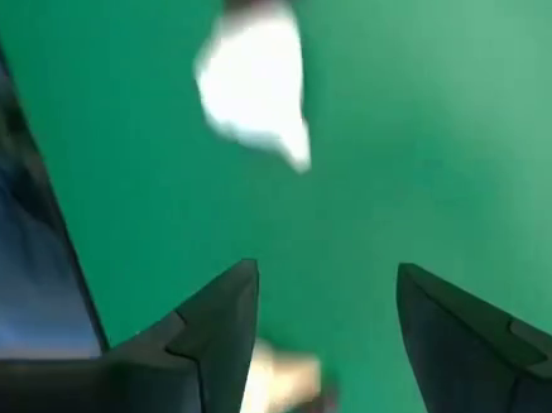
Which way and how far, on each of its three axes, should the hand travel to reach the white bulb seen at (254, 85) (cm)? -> Left 3.0 cm, up 4.0 cm, forward 12.4 cm.
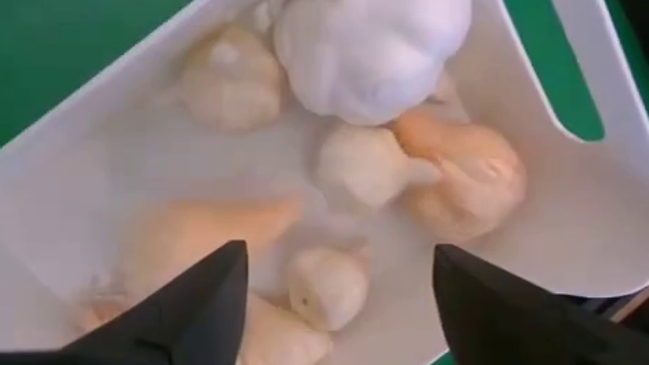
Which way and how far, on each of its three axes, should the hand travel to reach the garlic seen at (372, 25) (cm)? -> Right 1.0 cm, up 5.3 cm, forward 3.9 cm.
